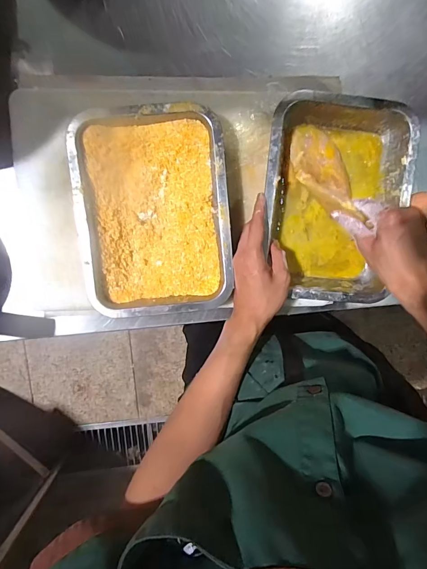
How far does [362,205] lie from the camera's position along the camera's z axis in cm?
41.6

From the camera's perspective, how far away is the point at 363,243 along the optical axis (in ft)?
1.395

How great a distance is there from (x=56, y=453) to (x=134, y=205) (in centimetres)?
127.8

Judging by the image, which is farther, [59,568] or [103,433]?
[103,433]

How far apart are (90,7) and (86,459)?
56.62 inches

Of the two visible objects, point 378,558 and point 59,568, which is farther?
point 59,568

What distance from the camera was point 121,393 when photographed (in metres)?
1.404

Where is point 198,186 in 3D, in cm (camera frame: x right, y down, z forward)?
(-1.9, -13.0, 45.5)

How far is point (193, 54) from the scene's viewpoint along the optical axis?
472 mm

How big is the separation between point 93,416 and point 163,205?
47.42 inches

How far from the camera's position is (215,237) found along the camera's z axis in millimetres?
463

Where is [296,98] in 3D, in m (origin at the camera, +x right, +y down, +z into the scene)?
(0.105, -0.235, 0.434)

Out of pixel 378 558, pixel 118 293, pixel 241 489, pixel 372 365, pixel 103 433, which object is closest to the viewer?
pixel 378 558

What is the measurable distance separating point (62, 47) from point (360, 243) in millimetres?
474

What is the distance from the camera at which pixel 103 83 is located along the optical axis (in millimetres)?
473

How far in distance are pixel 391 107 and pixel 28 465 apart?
4.748 feet

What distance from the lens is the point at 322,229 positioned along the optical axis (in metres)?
0.497

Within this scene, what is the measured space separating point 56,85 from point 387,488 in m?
0.581

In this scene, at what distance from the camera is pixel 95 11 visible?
0.455 m

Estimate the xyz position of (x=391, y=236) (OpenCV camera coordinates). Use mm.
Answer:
(201, -54, 386)

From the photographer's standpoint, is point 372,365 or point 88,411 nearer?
point 372,365

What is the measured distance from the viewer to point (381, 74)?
48.5 centimetres

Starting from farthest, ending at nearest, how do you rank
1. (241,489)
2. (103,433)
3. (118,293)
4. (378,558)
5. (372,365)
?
(103,433) → (118,293) → (372,365) → (241,489) → (378,558)
